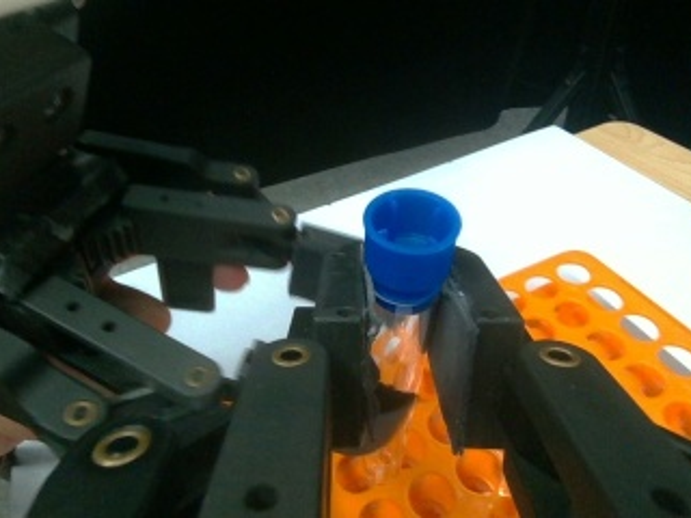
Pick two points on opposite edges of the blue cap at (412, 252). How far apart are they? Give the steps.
Physical size ≈ 1.9 cm
Edge pixels: (412, 191), (412, 309)
Apparent size = 309 - 191 = 118 px
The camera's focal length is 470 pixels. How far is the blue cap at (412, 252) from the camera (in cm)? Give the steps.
Depth = focal length · physical size / apparent size = 470 · 1.9 / 118 = 7.6 cm
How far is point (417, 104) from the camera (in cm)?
130.4
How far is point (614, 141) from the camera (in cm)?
48.0
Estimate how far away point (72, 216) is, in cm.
12.9
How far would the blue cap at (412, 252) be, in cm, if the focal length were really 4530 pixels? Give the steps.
Depth = focal length · physical size / apparent size = 4530 · 1.9 / 118 = 72.9 cm
